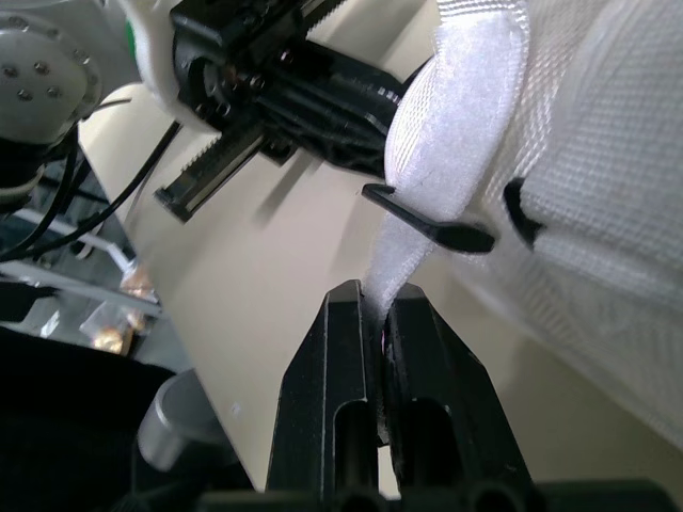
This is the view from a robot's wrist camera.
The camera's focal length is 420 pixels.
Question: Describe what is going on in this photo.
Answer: A black gripper at the bottom of the view is pinching the end of a white strap attached to a white mesh fabric item on a pale table. A second robot arm with a black gripper is at the top, next to the same strap. Cables, dark shapes and a grey cylinder can be seen to the left.

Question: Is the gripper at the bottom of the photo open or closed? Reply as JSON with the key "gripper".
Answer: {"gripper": "closed"}

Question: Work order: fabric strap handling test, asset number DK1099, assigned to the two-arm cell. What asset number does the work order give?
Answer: The asset number is DK1099.

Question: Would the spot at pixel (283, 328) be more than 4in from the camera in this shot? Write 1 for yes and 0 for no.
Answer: 1

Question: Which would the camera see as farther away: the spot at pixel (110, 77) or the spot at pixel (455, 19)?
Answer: The spot at pixel (110, 77) is more distant.

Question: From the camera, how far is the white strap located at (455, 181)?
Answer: The white strap located at (455, 181) sits about 2.9in away.

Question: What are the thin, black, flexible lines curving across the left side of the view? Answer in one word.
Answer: Cables

